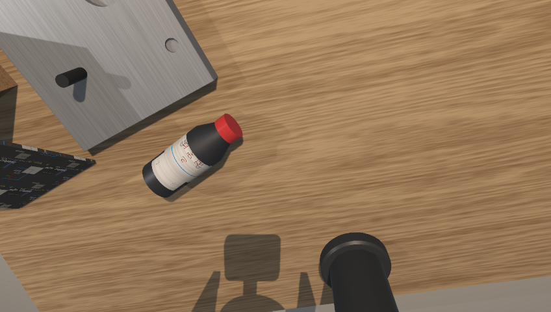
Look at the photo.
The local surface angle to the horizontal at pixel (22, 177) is 50°.
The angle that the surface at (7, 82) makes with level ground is 90°.
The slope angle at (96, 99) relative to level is 0°.
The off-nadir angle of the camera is 25°.
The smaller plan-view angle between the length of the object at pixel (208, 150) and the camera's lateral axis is 37°.
